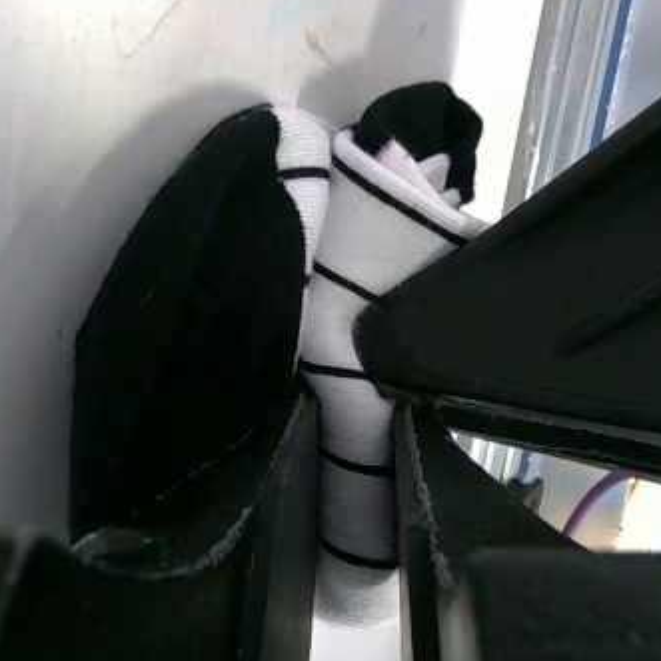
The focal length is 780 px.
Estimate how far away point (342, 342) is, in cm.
13.4
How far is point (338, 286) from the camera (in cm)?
13.5
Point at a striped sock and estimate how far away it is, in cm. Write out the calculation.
Position in the image: (402, 178)
Edges: (330, 617), (426, 84)
Apparent size = sqrt((426 - 330)^2 + (617 - 84)^2) = 542 px
Physical size ≈ 10.0 cm
Distance from the camera = focal length * physical size / apparent size = 780 * 10.0 / 542 = 14.4 cm
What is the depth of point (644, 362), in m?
0.120
